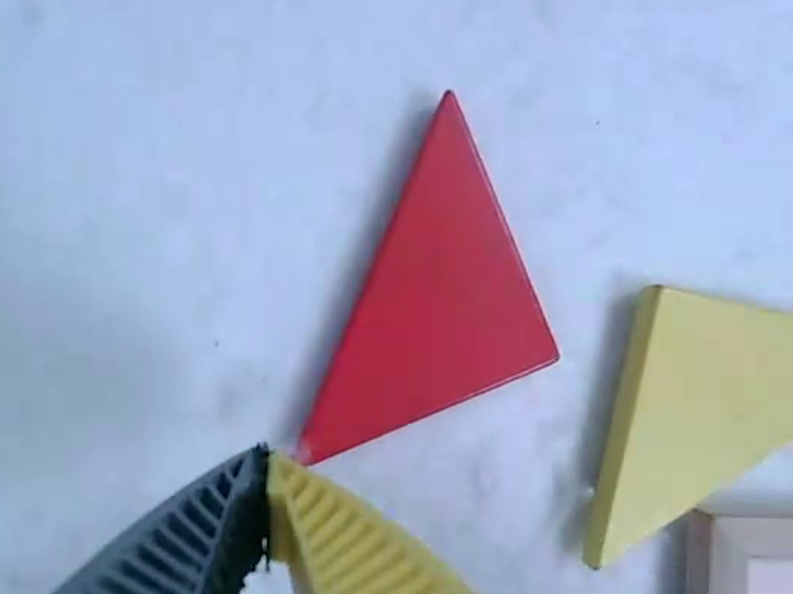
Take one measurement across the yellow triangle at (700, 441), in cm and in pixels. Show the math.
True size ≈ 3.5 cm
Endpoints: (612, 422), (764, 456)
Apparent size = √((764 - 612)² + (456 - 422)²) = 156 px
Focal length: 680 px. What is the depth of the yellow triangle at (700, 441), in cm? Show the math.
Depth = focal length · true size / apparent size = 680 · 3.5 / 156 = 15.3 cm
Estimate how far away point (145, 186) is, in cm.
15.5
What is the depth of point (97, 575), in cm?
9.2
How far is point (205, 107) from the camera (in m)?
0.156
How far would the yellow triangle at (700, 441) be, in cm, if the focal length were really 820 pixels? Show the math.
Depth = focal length · true size / apparent size = 820 · 3.5 / 156 = 18.4 cm
